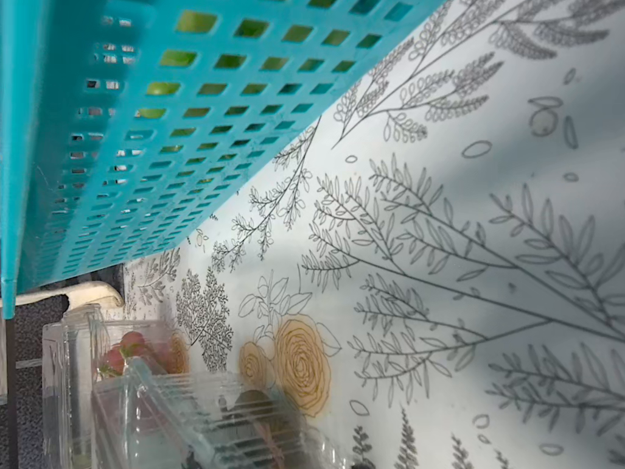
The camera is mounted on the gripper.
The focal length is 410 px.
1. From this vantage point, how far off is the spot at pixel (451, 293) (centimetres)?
It's 12.4cm away.
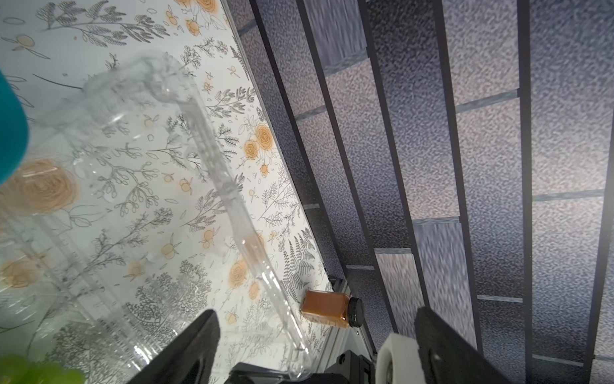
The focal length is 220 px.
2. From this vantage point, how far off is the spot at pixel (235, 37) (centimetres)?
It's 35.5cm away.
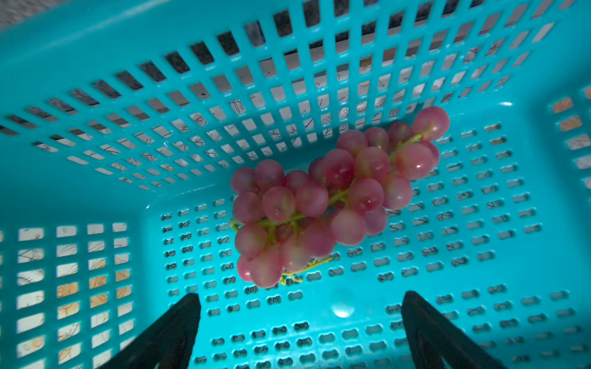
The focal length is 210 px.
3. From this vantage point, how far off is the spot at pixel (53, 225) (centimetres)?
It's 12.3cm away.
